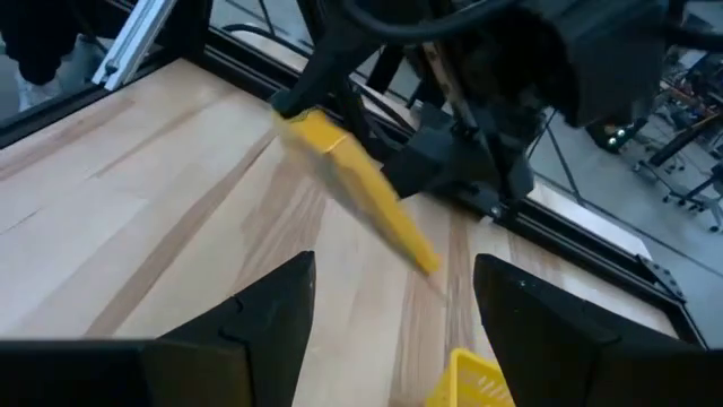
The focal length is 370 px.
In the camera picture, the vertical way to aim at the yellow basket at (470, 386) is down.
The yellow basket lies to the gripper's right.
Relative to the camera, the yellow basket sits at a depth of 251 mm.
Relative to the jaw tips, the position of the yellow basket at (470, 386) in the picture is lower.
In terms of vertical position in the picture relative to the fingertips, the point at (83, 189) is further up.
